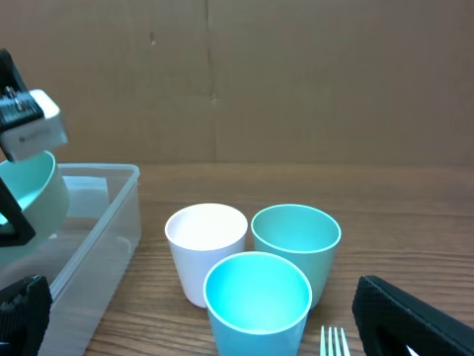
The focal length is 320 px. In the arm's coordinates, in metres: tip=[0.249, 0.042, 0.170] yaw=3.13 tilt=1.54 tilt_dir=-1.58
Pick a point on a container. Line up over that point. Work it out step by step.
Container: pixel (80, 260)
Going straight down, the gripper lands: below the image
Gap right in the image ≈ -0.104 m
Gap up in the image ≈ 0.132 m
Image right, in the arm's axes = (cos(yaw), sin(yaw)) = (cos(3.13), sin(3.13)) = (-1.000, 0.012)
Image up, in the arm's axes = (-sin(yaw), cos(yaw)) = (-0.012, -1.000)
Move = gap right × image right + gap up × image up = -0.104 × (-1.000, 0.012) + 0.132 × (-0.012, -1.000) = (0.102, -0.133) m
Goal = tip + move = (0.249, 0.042) + (0.102, -0.133) = (0.351, -0.091) m
Length of the move = √(0.102² + (-0.133)²) = 0.168 m
Lined up to begin with (within 0.02 m)? 0.168 ≥ 0.02, so no
